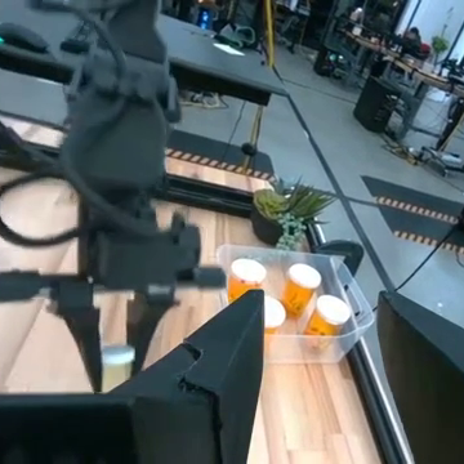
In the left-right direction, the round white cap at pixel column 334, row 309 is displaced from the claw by 50 mm right.
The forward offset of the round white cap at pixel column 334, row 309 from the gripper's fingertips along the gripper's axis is 376 mm.
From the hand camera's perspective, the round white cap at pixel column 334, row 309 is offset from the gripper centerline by 225 mm down.
